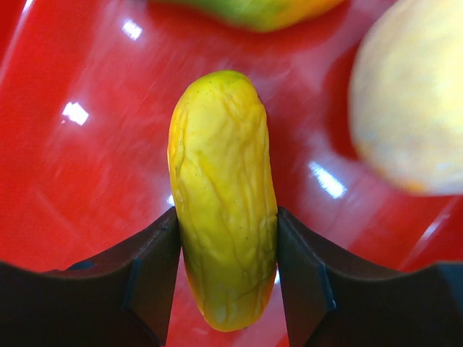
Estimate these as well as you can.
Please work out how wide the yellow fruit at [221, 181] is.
~4.3 centimetres
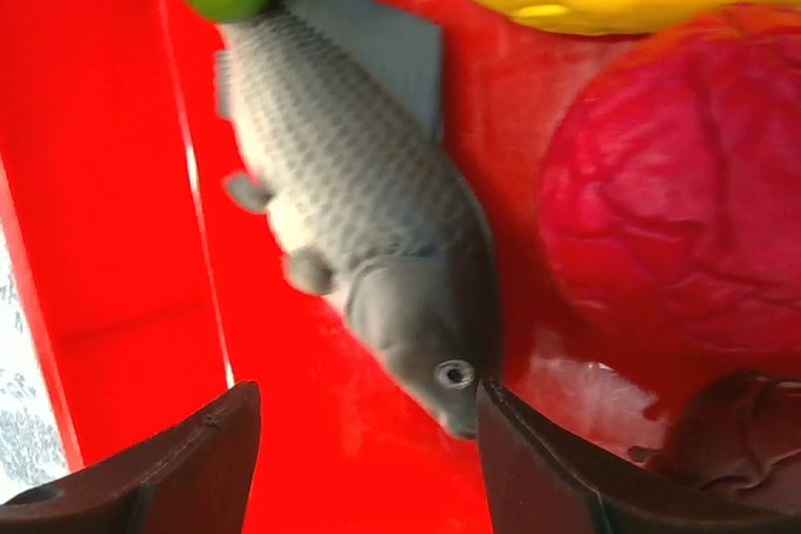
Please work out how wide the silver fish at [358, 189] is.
~6.0 centimetres
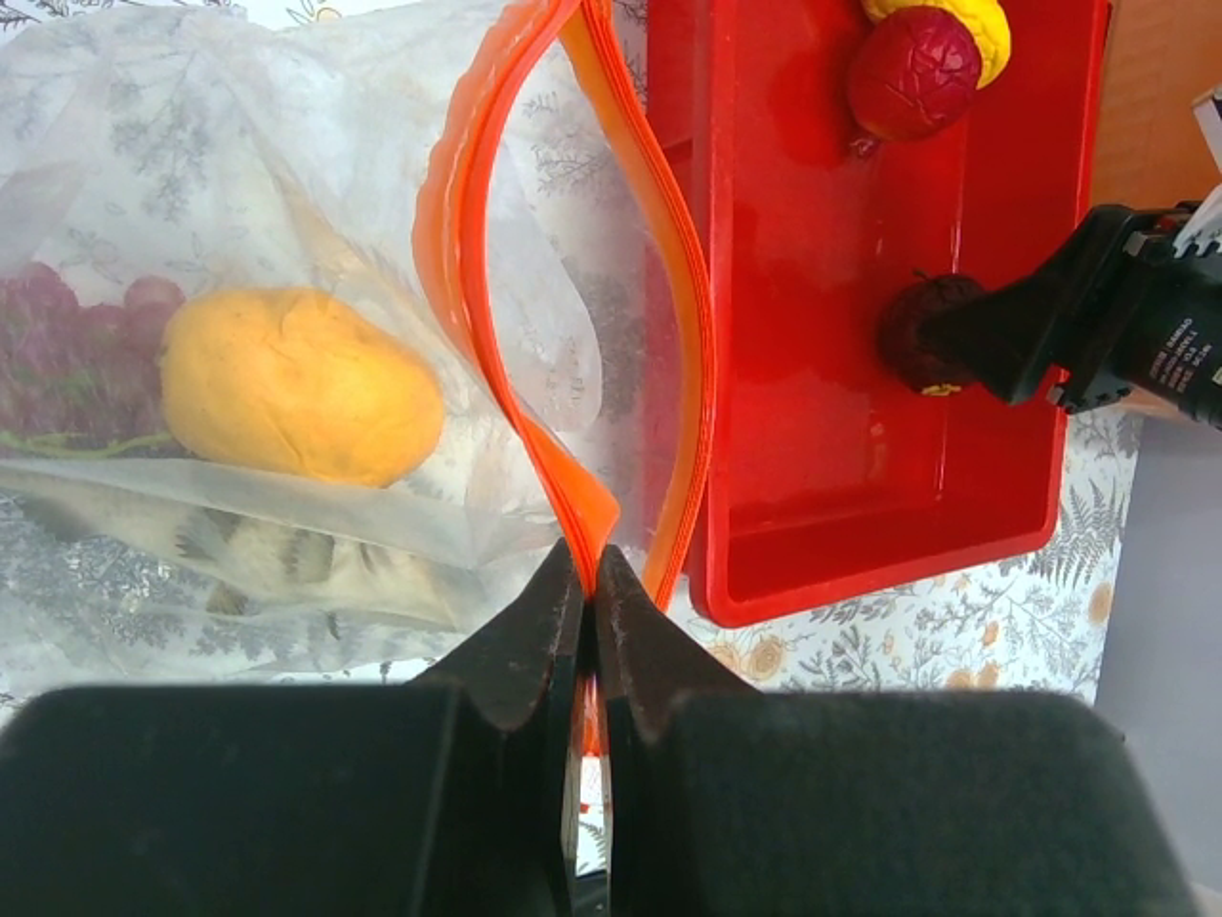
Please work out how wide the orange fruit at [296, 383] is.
~5.9 centimetres
